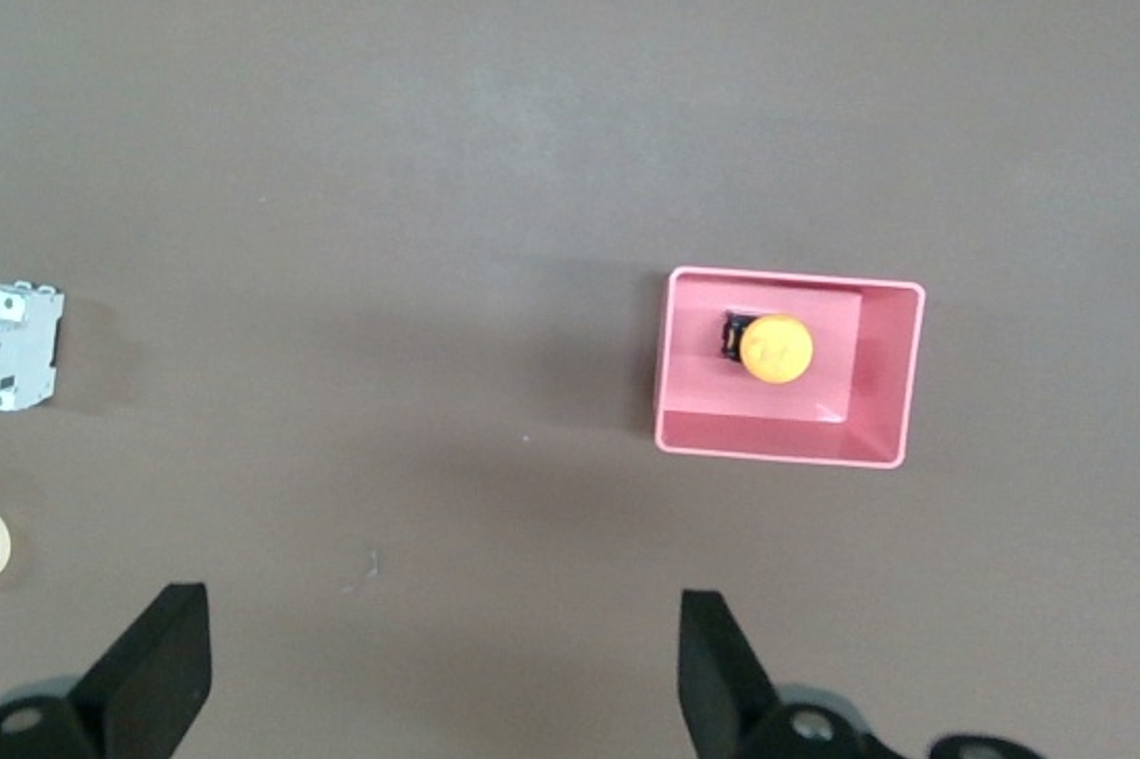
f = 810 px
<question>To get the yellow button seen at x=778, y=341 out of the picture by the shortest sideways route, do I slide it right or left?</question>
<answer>Right.</answer>
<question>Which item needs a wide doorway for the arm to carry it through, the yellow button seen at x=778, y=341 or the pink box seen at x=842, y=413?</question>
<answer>The pink box.</answer>
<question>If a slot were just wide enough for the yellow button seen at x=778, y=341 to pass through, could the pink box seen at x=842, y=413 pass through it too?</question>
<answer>No.</answer>
